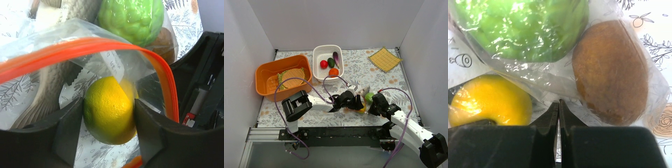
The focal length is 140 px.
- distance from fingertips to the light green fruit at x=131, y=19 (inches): 3.6
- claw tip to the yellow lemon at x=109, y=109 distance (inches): 1.0
